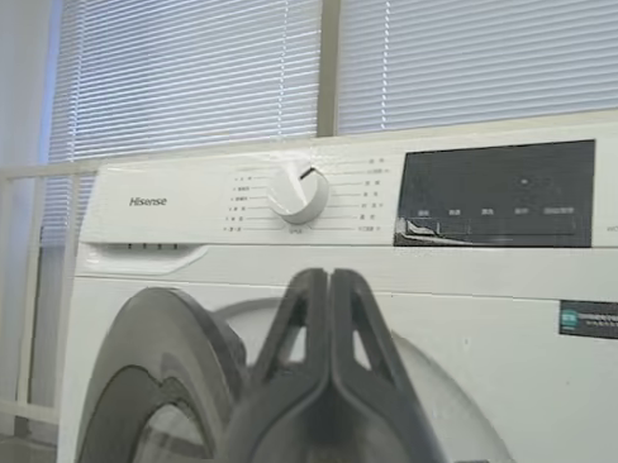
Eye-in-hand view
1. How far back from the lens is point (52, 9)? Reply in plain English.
Roughly 1855 millimeters.
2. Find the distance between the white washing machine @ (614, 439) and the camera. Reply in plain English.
Close to 403 millimeters.
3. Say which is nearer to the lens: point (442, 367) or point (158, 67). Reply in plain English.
Point (442, 367), it seems.
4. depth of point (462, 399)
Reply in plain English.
Its depth is about 462 millimeters.
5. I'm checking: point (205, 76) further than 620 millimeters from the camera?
Yep.
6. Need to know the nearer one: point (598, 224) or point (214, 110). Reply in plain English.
The closer one is point (598, 224).
